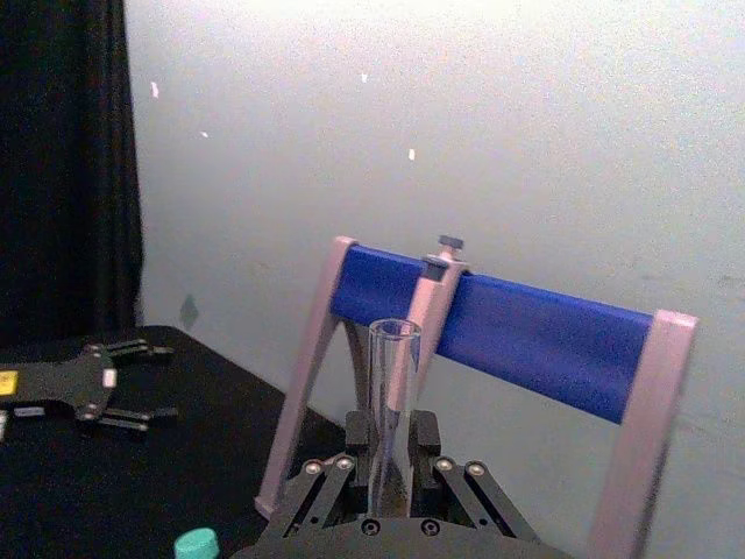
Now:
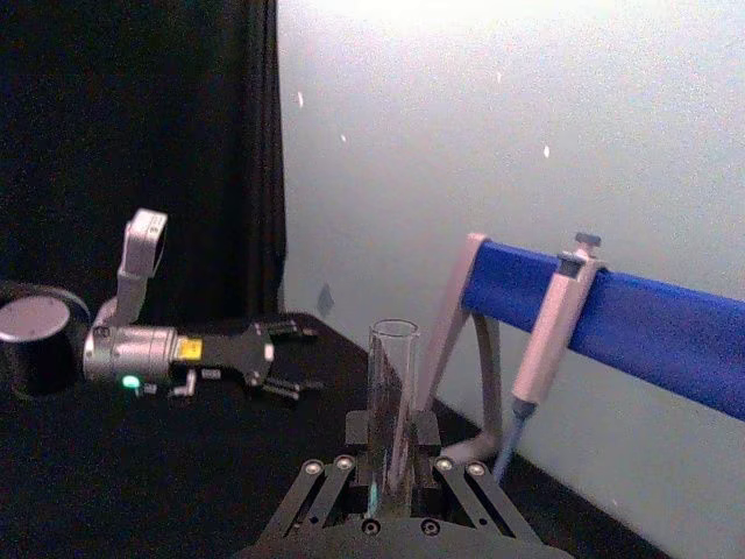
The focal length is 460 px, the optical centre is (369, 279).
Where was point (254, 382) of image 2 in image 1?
[88, 416]
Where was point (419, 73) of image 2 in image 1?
[284, 68]
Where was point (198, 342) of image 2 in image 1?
[12, 374]
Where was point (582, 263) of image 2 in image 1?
[446, 266]
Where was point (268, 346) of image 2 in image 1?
[108, 371]
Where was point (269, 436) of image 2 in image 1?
[114, 474]
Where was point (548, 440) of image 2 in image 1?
hidden
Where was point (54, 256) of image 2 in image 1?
out of view
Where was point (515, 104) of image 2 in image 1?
[381, 105]
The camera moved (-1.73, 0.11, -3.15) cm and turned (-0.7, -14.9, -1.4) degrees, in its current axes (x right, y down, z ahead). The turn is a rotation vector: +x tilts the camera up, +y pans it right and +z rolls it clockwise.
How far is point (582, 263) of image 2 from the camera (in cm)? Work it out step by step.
Match in image 1: (446, 266)
Lens distortion: small
With the camera's turn undone = (446, 266) rotated by (0.7, 14.9, 1.4) degrees = (578, 263)
Shift in x = 578 - 582 = -4 px, too small to triangulate
Estimated depth ~ 33.8 cm
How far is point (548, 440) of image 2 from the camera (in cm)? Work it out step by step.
Match in image 1: hidden, so can't triangulate
Estimated depth ~ 53.1 cm
